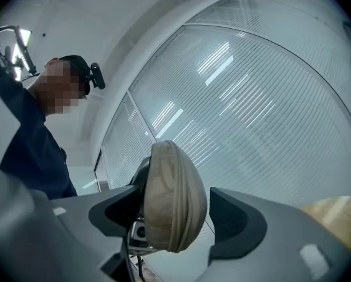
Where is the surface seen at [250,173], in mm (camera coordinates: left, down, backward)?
(-343, 150, -354)

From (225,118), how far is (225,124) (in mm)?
31

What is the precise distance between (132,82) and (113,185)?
1431 mm

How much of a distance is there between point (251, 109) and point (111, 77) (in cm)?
239.5

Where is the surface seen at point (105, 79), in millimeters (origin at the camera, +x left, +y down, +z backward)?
(1449, -1297, -1487)

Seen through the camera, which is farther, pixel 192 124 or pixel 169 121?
pixel 169 121

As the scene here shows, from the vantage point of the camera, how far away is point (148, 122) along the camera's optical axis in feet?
2.583

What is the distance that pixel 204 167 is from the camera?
48.3 cm

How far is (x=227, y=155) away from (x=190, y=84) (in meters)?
0.514

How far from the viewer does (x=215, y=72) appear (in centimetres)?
49.4

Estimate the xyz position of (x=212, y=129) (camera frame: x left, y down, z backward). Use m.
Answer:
(-0.197, -0.060, -0.486)

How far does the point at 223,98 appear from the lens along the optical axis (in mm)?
462

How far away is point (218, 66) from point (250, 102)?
31.2cm

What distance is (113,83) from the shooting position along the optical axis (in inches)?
60.82

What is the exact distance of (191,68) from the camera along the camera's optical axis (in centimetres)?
60.1

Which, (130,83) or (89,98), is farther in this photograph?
(89,98)

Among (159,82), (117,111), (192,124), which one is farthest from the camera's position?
(117,111)

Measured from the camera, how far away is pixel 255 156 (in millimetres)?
352

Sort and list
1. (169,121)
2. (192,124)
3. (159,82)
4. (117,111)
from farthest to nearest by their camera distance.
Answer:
(117,111)
(159,82)
(169,121)
(192,124)

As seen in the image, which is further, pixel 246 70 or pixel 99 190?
pixel 99 190

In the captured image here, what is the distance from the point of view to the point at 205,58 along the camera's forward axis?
1.771 ft

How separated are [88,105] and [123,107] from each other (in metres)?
1.434

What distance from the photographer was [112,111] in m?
1.274
